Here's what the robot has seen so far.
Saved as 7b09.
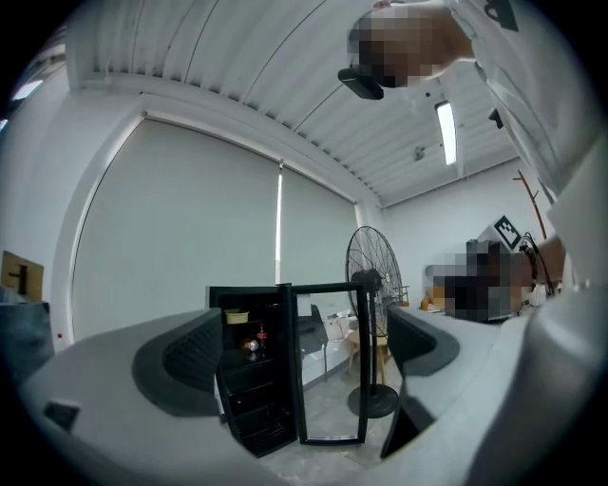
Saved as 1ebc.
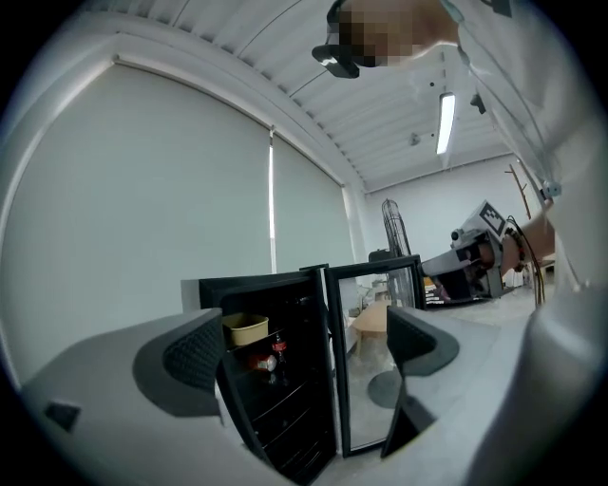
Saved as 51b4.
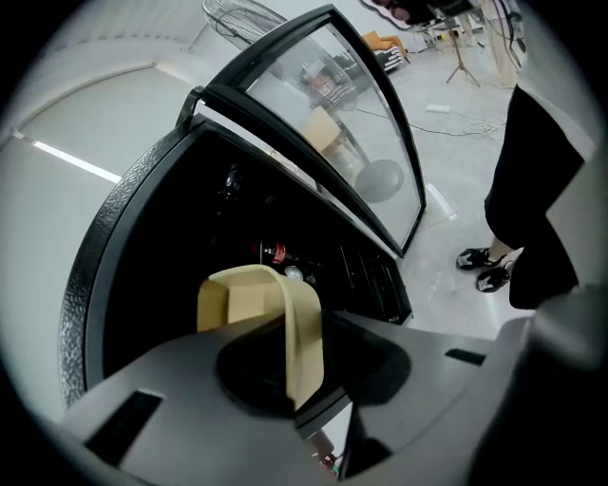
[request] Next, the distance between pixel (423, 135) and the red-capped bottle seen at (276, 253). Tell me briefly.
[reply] Around 4.9 ft, point to point.
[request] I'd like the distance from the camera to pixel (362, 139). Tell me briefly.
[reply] Roughly 1.0 ft.
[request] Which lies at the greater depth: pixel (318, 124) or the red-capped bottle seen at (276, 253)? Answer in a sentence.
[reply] The red-capped bottle seen at (276, 253) is deeper.
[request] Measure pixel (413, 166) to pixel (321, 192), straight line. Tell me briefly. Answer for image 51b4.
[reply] 1.7 ft
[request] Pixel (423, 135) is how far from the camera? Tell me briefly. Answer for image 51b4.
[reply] Somewhere near 2.7 ft.
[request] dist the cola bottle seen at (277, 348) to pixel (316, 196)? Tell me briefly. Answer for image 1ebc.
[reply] Roughly 5.5 ft in a straight line.
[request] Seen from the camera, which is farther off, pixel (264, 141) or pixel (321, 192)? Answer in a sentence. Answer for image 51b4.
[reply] Pixel (321, 192) is deeper.
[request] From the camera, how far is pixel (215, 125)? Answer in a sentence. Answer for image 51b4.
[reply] Pixel (215, 125) sits about 0.5 ft away.
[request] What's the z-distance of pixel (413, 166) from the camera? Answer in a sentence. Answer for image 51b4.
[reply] It's roughly 1.6 ft from the lens.
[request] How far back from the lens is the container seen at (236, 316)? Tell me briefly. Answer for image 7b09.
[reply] 1.9 ft from the camera.
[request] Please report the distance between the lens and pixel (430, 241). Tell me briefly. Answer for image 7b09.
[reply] 7.6 ft from the camera.
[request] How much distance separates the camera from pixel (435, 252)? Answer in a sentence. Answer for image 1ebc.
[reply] It's about 7.4 ft away.
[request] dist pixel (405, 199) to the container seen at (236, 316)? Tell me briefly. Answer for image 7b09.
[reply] roughly 11.9 ft
